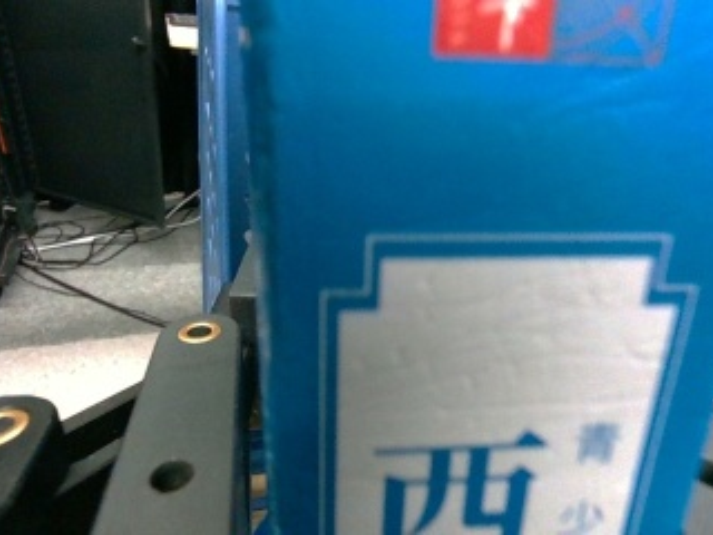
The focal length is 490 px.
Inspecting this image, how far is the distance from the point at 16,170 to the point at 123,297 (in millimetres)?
615

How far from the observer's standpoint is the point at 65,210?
1.798m

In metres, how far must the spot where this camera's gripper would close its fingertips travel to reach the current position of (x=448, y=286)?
0.063

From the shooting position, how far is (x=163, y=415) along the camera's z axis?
0.213ft

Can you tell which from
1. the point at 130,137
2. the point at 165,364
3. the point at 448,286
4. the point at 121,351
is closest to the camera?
the point at 448,286

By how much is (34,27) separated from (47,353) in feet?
3.228

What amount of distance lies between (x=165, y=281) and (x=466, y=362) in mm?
1576

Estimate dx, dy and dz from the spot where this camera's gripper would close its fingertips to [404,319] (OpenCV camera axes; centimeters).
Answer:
(0.3, 1.0, -6.1)

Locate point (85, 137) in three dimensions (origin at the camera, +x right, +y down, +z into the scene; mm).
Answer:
(-869, -418, 1519)

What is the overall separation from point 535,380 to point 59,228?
6.440ft

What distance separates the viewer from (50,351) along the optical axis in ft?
3.797

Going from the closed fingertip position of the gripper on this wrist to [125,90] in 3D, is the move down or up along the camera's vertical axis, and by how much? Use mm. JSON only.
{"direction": "up", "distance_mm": 513}

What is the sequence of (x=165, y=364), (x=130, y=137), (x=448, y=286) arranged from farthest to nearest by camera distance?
(x=130, y=137)
(x=165, y=364)
(x=448, y=286)

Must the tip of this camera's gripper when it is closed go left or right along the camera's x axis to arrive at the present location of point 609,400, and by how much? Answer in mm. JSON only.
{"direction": "right", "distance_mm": 24}

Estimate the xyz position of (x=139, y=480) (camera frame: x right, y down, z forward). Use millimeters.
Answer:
(-25, 25, 55)

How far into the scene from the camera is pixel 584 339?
4.8 centimetres

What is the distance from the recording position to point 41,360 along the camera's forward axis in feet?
3.710

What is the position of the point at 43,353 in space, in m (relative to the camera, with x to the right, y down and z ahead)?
(-0.765, 0.210, 1.151)

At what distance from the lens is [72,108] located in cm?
148.4

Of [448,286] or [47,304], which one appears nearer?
[448,286]

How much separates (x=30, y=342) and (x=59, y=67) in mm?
838

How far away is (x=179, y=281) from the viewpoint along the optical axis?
1.510 metres

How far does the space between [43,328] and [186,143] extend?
0.857m

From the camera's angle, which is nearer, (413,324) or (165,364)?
(413,324)

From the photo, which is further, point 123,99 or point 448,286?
point 123,99

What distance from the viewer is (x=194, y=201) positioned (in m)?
1.937

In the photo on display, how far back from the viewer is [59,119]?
1524mm
